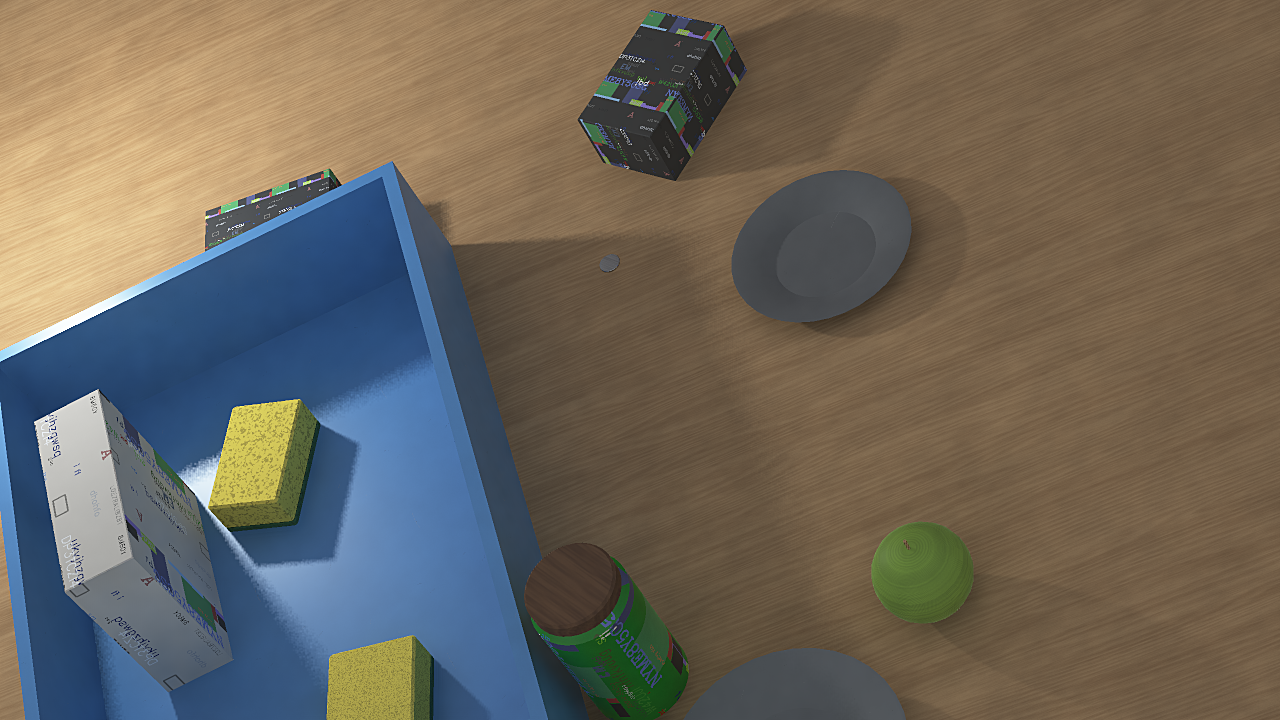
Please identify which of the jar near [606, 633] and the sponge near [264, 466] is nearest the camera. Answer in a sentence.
Weighing the jar near [606, 633] against the sponge near [264, 466] for camera distance, the nearer is the jar.

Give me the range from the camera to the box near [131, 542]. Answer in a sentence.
From the lens, the box near [131, 542] is about 2.11 m away.

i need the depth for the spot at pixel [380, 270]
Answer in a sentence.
The distance from the camera to the spot at pixel [380, 270] comes out to 2.39 m.

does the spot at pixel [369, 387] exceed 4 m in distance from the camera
nope

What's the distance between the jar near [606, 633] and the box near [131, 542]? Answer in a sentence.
The actual distance between the jar near [606, 633] and the box near [131, 542] is close to 0.41 m.

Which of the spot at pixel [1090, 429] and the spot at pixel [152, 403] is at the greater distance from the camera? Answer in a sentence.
Between the spot at pixel [1090, 429] and the spot at pixel [152, 403], the object deeper in the scene is the spot at pixel [152, 403].

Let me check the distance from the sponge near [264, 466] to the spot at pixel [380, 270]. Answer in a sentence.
A straight line from the sponge near [264, 466] to the spot at pixel [380, 270] would be 0.22 m long.

